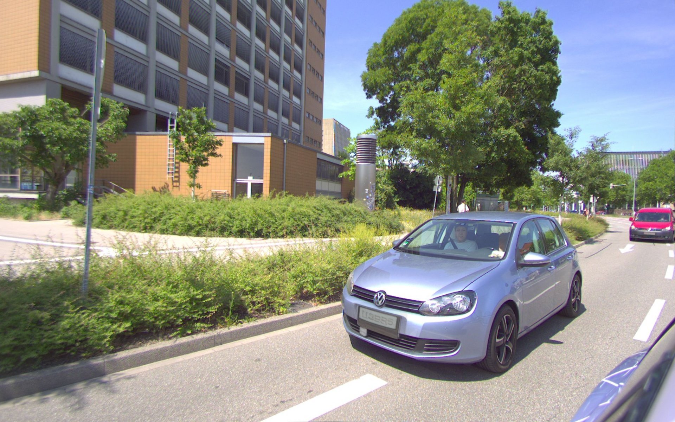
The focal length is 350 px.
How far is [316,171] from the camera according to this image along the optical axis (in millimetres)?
26817

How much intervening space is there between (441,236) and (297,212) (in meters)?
8.61

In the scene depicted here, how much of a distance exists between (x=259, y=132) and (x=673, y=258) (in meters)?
18.8

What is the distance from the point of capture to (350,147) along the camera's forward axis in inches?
780

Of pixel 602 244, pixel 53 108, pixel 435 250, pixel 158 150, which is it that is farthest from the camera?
pixel 158 150

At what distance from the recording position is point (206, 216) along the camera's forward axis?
1271 centimetres

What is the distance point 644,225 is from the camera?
18.4 metres

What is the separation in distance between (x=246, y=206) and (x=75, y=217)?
770cm

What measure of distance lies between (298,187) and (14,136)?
15210 mm

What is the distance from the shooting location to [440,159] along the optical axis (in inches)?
333

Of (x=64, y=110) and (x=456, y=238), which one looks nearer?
(x=456, y=238)

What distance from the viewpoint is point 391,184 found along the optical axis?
4016 centimetres

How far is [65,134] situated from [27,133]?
223cm

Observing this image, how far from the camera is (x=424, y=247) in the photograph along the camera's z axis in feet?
15.0

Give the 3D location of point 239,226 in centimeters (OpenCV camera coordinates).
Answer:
(-327, 66, 1230)

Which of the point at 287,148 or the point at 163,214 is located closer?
the point at 163,214

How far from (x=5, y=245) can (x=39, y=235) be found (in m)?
2.82

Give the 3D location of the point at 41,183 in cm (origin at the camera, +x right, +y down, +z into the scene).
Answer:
(-1792, -138, 2144)

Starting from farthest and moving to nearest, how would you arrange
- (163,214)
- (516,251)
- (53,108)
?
(53,108) > (163,214) > (516,251)

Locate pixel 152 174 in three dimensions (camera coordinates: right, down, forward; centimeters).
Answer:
(-1148, -196, 2226)

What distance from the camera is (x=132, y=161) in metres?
22.6

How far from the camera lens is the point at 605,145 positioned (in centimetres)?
2488
